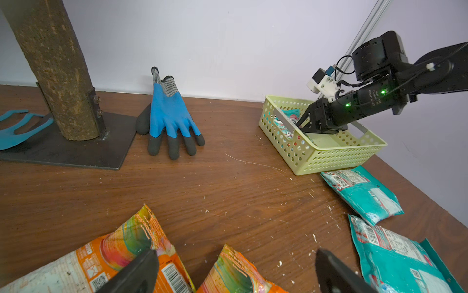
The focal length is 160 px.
(1) Does the blue glove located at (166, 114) fall short of being as close to the camera as the orange packet located at (82, 271)?
Solution: yes
(2) In a photo editor, should I drag the blue glove right or left to bring it horizontally closer to the teal candy packet located at (366, 194)?
Solution: right
(3) Reading the image from its right edge, does the blue glove come later than the teal candy packet located at (366, 194)?
Solution: yes
(4) Suppose the picture is shown in a mirror. Does the orange packet located at (82, 271) then appear on the left?
Solution: no
(5) Would a student be correct in claiming the camera is closer to the orange packet located at (82, 271) than to the blue glove?
Solution: yes
(6) If the orange packet located at (82, 271) were slid sideways to the farther side edge of the photo, which edge would it reach, right or left?
Solution: right
